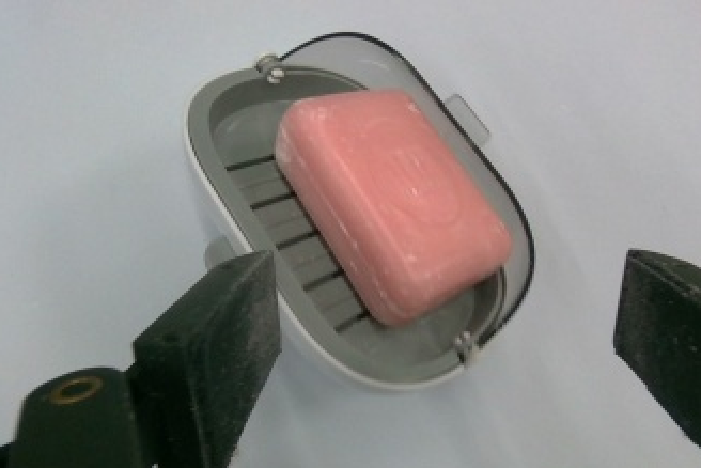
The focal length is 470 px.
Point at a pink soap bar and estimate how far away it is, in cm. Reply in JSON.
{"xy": [407, 221], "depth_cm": 14.2}
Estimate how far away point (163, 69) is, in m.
0.22
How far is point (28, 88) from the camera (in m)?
0.22
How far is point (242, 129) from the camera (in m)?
0.17
